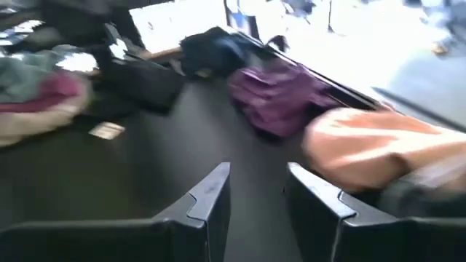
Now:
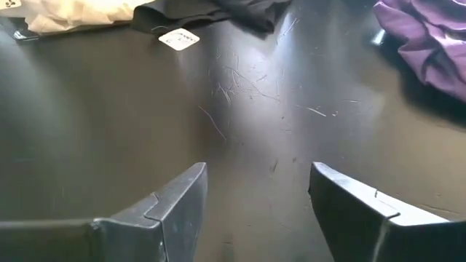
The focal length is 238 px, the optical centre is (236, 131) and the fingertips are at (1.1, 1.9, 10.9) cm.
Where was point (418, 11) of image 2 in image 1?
[244, 86]
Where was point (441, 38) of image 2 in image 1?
[253, 100]
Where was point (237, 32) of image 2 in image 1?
[149, 116]
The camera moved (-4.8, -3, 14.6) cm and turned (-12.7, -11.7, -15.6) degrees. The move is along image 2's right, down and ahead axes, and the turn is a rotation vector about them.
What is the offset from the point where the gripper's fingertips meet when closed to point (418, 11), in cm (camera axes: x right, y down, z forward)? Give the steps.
Match in image 1: (244, 86)
Lens distortion: small
With the camera's turn undone = (244, 86) rotated by (12.7, 11.7, 15.6) degrees = (317, 37)
Parallax in x = 317 - 418 = -101 px
Pixels from centre = 317 - 236 = 81 px
Depth = (focal length · move right - pixels from centre · move ahead) / parallax = (238 · (-4.8) - 81 · 14.6) / (-101) = (-1142.4 - 1182.6) / (-101) = -2325 / (-101) = 23.0 cm
Right of the camera ≈ 17.8 cm
Down from the camera ≈ -11.8 cm
Offset = (right, down, depth) - fingertips = (17.8, -11.8, 23.0) - (1.1, 1.9, 10.9) = (16.7, -13.7, 12.1) cm
Between the fingers? no
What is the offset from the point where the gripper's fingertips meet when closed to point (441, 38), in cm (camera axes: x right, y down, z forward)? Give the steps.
Match in image 1: (253, 100)
Lens distortion: small
With the camera's turn undone = (253, 100) rotated by (12.7, 11.7, 15.6) degrees = (321, 55)
Parallax in x = 321 - 441 = -120 px
Pixels from centre = 321 - 236 = 85 px
Depth = (focal length · move right - pixels from centre · move ahead) / parallax = (238 · (-4.8) - 85 · 14.6) / (-120) = (-1142.4 - 1241) / (-120) = -2383.4 / (-120) = 19.9 cm
Right of the camera ≈ 17.4 cm
Down from the camera ≈ -7.9 cm
Offset = (right, down, depth) - fingertips = (17.4, -7.9, 19.9) - (1.1, 1.9, 10.9) = (16.3, -9.8, 9.0) cm
Between the fingers? no
